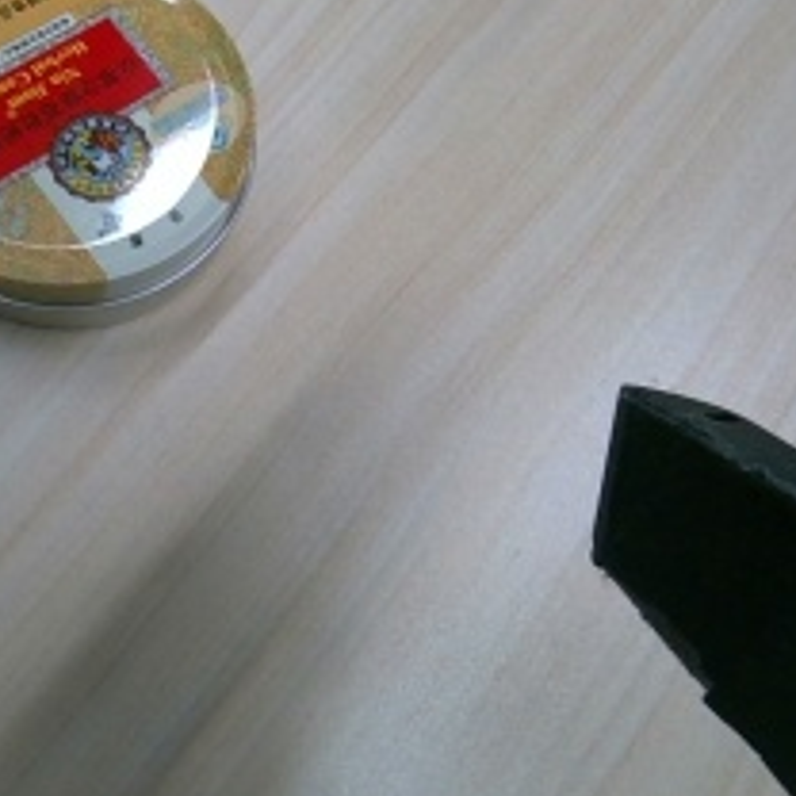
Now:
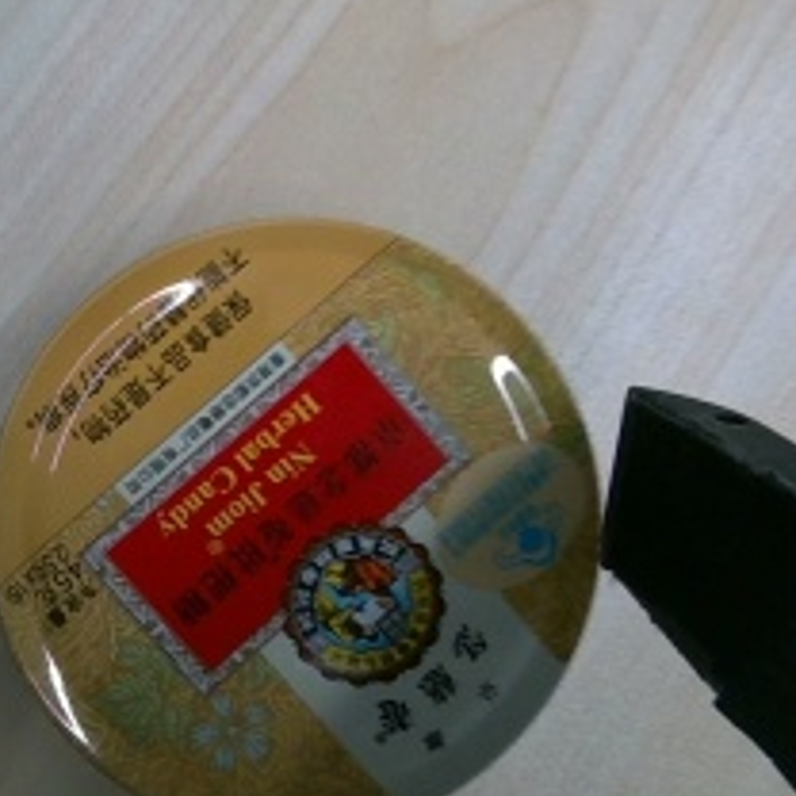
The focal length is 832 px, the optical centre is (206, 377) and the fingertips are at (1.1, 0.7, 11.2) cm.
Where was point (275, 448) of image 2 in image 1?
[56, 66]
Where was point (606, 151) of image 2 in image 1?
[312, 6]
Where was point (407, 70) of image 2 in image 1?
out of view
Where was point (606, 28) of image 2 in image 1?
out of view
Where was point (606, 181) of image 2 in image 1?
[311, 22]
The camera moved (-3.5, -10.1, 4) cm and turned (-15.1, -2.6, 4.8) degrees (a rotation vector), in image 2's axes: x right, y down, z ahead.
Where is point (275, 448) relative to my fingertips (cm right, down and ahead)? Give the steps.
In image 1: (56, 66)
Lens distortion: small
Without the rotation = (56, 66) rotated by (15.1, 2.6, -4.8) degrees = (37, -199)
Parallax in y = -199 − 448 = -647 px
Pixels from centre = -199 − 377 = -576 px
Depth = (focal length × move down − pixels from centre × move ahead) ÷ parallax = (832 × (-10.1) − (-576) × 4) ÷ (-647) = (-8403.2 − (-2304)) ÷ (-647) = -6099.2 ÷ (-647) = 9.4 cm
Right of the camera = (x − centre x) × depth ÷ focal length = (275 − 206) × 9.4 ÷ 832 = 0.8 cm
Down from the camera = (y − centre y) × depth ÷ focal length = (448 − 377) × 9.4 ÷ 832 = 0.8 cm
From the fingertips = (right, down, depth) − fingertips = (0.8, 0.8, 9.4) − (1.1, 0.7, 11.2) = (-0.3, 0.1, -1.8) cm
Would closing now pinch that exact spot? yes
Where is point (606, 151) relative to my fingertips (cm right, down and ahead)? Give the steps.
In image 1: (312, 6)
Lens distortion: small
Without the rotation = (312, 6) rotated by (15.1, 2.6, -4.8) degrees = (326, -315)
Parallax in y = -315 − 151 = -466 px
Pixels from centre = -315 − 377 = -692 px
Depth = (focal length × move down − pixels from centre × move ahead) ÷ parallax = (832 × (-10.1) − (-692) × 4) ÷ (-466) = (-8403.2 − (-2768)) ÷ (-466) = -5635.2 ÷ (-466) = 12.1 cm
Right of the camera = (x − centre x) × depth ÷ focal length = (606 − 206) × 12.1 ÷ 832 = 5.8 cm
Down from the camera = (y − centre y) × depth ÷ focal length = (151 − 377) × 12.1 ÷ 832 = -3.3 cm
From the fingertips = (right, down, depth) − fingertips = (5.8, -3.3, 12.1) − (1.1, 0.7, 11.2) = (4.7, -4.0, 0.9) cm
Would closing now pinch that exact spot? no
